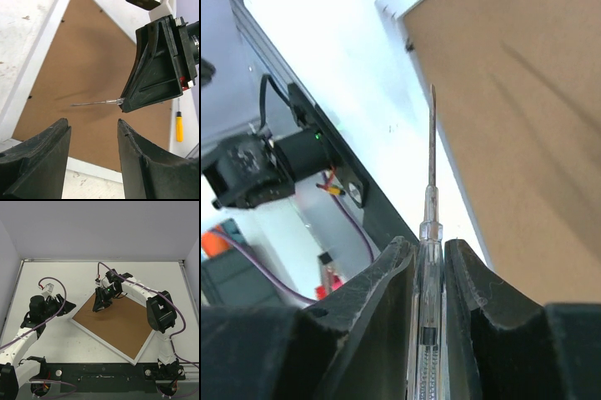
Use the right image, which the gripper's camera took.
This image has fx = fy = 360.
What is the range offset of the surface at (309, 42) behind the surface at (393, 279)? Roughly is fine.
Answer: 32 centimeters
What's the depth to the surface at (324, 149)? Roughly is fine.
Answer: 50 centimeters
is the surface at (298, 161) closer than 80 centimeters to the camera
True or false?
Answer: True
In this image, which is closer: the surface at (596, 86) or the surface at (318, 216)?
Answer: The surface at (596, 86)
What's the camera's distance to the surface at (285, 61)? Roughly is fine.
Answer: 52 centimeters
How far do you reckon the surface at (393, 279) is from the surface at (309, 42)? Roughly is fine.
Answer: 39 centimeters
